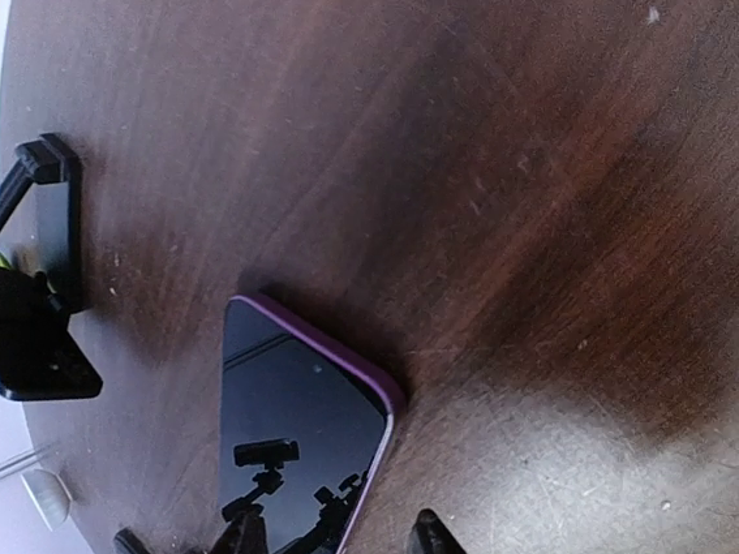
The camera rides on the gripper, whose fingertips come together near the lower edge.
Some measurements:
The phone at (296, 428): how far in front of the fingers, along the direction the hand points?
a) 5.0 cm
b) 20.9 cm
c) 10.3 cm
Answer:
a)
Is the target, the phone at (296, 428), left or right of where the fingers are?
a) right
b) left
Answer:
b)
